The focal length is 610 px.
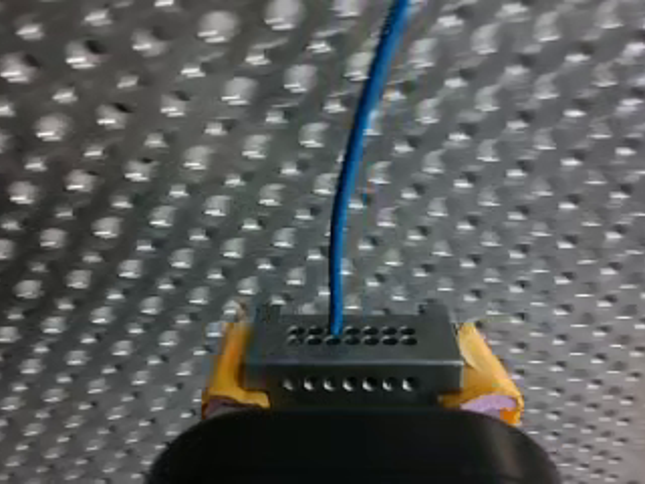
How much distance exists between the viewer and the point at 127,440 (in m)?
0.298

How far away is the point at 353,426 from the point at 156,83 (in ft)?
0.465

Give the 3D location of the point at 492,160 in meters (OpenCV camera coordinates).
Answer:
(0.061, -0.029, 0.217)

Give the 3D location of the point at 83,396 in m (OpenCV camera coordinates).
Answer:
(-0.107, 0.069, 0.274)

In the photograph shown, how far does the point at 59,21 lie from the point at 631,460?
36.9cm

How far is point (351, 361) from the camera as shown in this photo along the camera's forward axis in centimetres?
11.1

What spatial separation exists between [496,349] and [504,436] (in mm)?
211

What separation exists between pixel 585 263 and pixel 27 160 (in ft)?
0.703

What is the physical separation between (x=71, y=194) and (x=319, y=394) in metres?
0.137

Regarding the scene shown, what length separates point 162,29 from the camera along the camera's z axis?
180 millimetres

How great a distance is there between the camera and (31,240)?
0.724 ft

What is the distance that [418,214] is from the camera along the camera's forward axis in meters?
0.229

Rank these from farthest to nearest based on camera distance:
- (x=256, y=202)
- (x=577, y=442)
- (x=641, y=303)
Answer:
(x=577, y=442) > (x=641, y=303) > (x=256, y=202)

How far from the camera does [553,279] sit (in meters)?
0.256

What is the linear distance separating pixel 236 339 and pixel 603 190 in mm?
167

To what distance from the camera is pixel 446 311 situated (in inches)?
4.89

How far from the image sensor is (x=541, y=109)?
20.6cm

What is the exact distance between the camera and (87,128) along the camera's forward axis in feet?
0.643

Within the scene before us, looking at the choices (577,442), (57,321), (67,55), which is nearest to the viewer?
(67,55)

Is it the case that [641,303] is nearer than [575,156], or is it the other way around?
[575,156]

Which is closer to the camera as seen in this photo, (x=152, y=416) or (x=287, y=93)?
(x=287, y=93)

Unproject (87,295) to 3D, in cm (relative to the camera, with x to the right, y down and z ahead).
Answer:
(-9.1, 2.1, 23.8)
